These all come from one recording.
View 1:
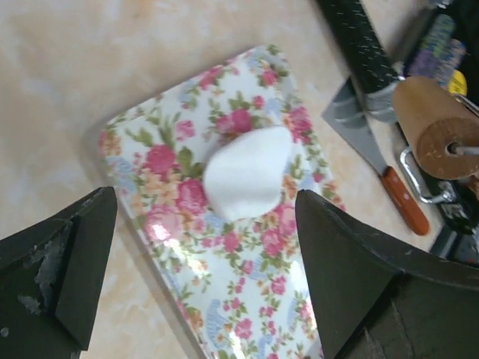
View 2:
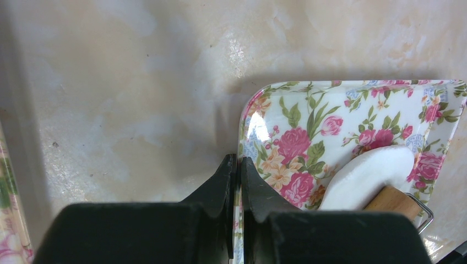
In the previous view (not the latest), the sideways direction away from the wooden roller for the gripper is left.
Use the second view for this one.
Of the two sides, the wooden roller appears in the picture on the right.
